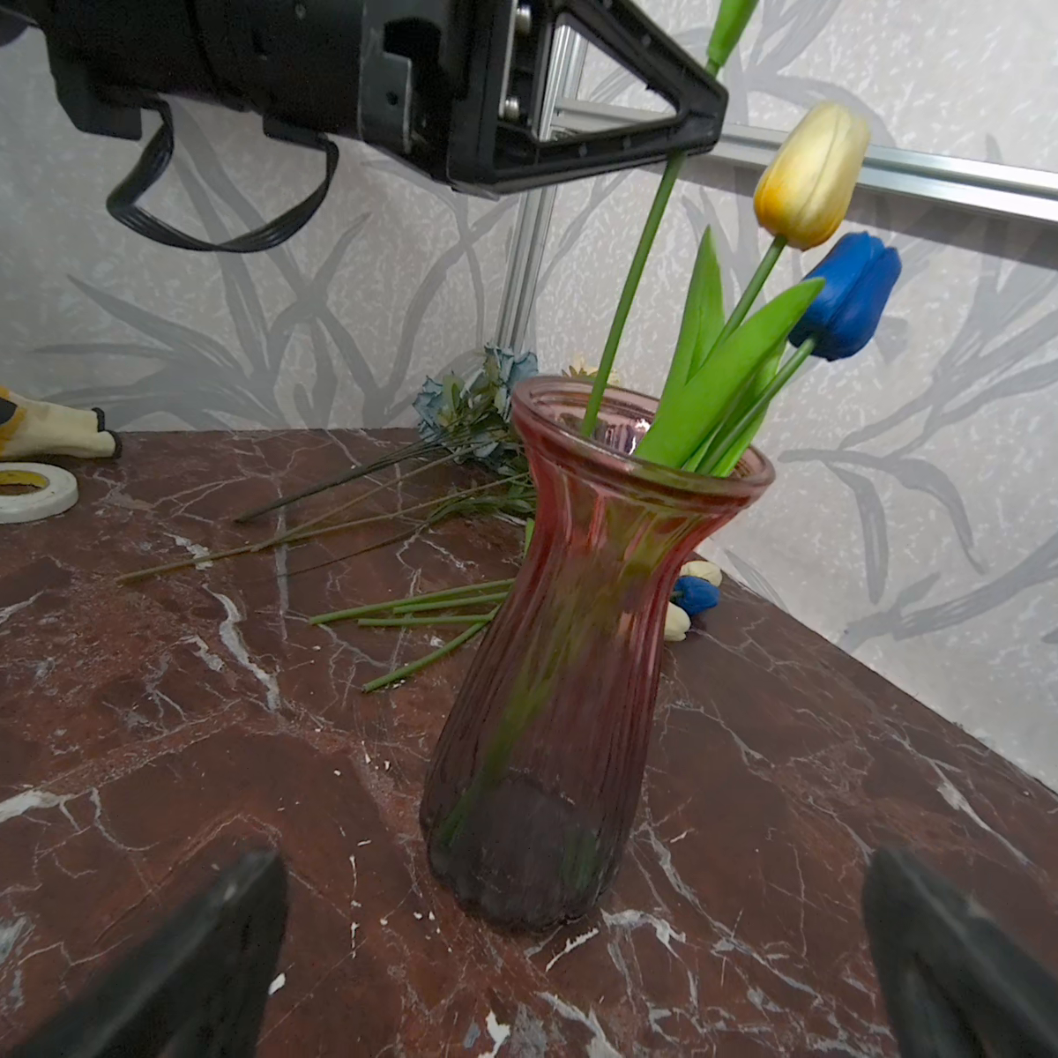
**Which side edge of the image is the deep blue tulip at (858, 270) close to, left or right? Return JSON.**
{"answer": "right"}

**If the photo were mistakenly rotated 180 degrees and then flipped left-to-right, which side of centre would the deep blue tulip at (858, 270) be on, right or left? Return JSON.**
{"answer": "right"}

